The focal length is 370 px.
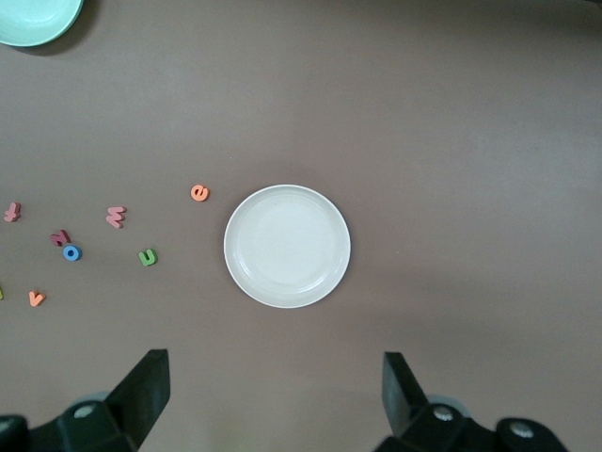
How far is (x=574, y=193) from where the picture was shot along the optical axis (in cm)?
57.5

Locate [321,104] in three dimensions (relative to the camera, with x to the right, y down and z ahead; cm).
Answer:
(2.7, -19.0, 56.1)

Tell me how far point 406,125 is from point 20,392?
0.81 m

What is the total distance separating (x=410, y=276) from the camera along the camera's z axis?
60.1 cm

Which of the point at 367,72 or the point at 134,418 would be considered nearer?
the point at 134,418

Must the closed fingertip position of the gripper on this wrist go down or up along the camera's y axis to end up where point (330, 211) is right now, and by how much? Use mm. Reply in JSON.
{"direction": "up", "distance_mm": 85}

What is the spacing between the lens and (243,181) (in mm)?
582

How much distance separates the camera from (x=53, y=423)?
10.4cm

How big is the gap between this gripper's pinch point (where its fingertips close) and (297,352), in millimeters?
488

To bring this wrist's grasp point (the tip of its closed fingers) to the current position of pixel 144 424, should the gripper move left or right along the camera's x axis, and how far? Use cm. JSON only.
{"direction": "left", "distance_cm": 4.5}

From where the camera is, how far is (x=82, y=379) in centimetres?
64.3

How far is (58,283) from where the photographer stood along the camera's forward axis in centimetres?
61.5

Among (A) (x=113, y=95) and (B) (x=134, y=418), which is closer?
(B) (x=134, y=418)

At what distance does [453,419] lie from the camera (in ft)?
0.33

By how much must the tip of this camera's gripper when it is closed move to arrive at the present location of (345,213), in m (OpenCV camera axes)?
(0.079, -0.083, 0.423)

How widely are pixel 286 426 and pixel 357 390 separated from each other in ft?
0.48

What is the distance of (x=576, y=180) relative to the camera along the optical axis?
57.2 cm

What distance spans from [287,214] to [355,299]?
0.18 m

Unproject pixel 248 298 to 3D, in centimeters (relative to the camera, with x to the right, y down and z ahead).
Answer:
(-9.2, 12.0, 61.3)

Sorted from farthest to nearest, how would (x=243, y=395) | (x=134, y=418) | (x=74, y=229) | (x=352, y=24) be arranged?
(x=243, y=395), (x=74, y=229), (x=352, y=24), (x=134, y=418)

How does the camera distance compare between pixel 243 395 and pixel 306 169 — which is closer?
pixel 306 169

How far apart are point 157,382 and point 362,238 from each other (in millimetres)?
481

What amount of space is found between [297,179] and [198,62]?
0.23 m

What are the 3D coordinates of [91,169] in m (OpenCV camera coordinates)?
(-0.342, -0.093, 0.584)

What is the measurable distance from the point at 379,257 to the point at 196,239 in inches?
11.92

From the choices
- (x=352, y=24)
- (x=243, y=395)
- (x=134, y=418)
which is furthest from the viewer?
(x=243, y=395)

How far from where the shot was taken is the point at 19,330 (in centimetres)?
62.9
